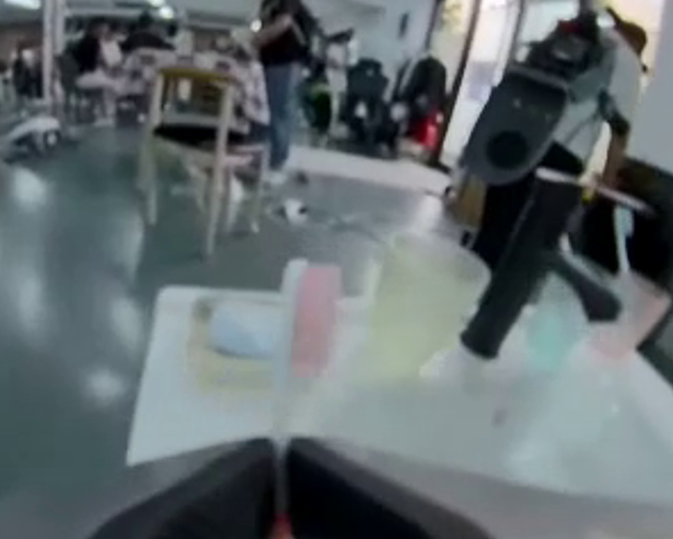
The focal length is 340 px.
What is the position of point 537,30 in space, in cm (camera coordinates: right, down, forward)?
(212.4, -238.0, 289.6)

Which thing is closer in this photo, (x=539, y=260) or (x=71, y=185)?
(x=539, y=260)

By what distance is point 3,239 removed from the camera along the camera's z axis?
1.002 metres

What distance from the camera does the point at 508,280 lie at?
11.98 inches

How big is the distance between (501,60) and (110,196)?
4.065m

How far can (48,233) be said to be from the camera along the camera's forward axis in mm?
1130

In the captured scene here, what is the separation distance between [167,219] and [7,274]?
2.396 ft

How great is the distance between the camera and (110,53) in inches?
108.85

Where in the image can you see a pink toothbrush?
(314, 319)

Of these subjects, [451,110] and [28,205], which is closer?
[28,205]

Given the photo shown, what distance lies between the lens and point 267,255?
137.3 centimetres

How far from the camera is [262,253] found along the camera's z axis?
4.542 feet

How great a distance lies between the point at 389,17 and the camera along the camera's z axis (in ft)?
15.465

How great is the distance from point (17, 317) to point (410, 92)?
4358mm

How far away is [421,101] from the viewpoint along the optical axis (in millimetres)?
3851

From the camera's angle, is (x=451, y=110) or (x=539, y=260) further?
(x=451, y=110)

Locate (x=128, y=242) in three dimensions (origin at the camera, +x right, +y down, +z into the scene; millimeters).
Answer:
(-842, -114, 1223)

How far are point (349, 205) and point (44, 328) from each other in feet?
5.977
